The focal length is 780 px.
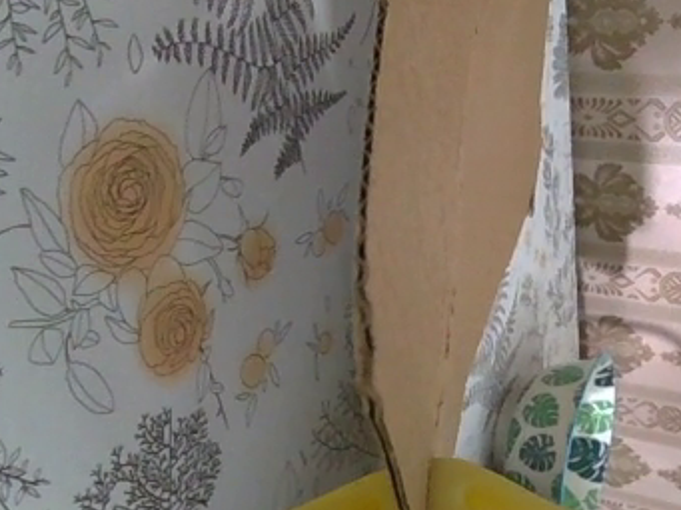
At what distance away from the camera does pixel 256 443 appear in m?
0.266

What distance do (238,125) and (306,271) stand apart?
64 millimetres

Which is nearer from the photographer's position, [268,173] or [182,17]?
[182,17]

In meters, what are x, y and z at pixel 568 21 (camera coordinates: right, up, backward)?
(0.157, 0.161, -0.518)

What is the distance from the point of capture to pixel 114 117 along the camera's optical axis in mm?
195

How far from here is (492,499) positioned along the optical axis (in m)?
0.081

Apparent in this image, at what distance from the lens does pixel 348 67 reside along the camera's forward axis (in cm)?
28.2

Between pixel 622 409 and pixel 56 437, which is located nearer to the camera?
pixel 56 437

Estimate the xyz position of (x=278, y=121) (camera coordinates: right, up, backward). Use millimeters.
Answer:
(-20, 43, -252)

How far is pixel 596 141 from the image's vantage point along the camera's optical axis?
556 millimetres

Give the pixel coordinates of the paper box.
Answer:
(452, 139)

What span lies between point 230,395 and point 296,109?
0.095 meters

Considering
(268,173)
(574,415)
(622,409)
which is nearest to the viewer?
(268,173)

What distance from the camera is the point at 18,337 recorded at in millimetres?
182

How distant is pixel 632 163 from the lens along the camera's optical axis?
55.1cm

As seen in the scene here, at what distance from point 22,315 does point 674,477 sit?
2.192ft

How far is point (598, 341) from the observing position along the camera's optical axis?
657 mm

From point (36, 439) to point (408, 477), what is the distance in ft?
0.446
